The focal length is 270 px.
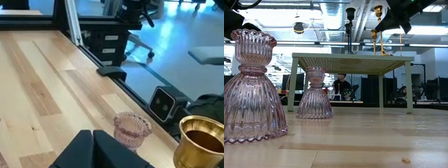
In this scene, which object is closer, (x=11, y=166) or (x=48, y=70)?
(x=11, y=166)

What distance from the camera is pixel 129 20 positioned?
0.873 meters

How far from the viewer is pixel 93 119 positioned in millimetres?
428

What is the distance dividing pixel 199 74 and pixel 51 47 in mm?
2289

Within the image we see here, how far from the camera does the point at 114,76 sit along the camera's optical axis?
570 millimetres

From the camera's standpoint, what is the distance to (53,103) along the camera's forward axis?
0.440 m

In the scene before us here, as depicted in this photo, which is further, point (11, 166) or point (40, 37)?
point (40, 37)

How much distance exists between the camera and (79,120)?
1.369 feet

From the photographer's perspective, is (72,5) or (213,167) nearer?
(213,167)

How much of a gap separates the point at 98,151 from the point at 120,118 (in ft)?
0.651

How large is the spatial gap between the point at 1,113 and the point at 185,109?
11.08 inches

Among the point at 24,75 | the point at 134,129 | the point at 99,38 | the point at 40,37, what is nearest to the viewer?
the point at 134,129

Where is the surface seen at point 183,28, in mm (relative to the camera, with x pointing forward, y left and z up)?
(4053, -980, 784)

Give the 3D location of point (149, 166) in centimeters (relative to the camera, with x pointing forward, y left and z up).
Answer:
(7.5, -1.0, -2.2)

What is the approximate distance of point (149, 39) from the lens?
332.5 centimetres

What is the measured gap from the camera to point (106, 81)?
0.546 metres

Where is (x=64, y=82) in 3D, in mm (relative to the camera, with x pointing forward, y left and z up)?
(507, 90, 3)

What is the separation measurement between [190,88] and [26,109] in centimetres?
215.5

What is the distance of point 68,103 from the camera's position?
1.478 ft

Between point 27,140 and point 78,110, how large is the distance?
11.3cm

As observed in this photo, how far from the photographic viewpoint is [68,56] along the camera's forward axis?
0.616 metres

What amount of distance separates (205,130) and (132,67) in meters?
2.498

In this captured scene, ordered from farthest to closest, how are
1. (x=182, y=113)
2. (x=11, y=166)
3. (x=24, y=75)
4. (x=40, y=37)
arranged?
(x=40, y=37) > (x=24, y=75) > (x=182, y=113) > (x=11, y=166)
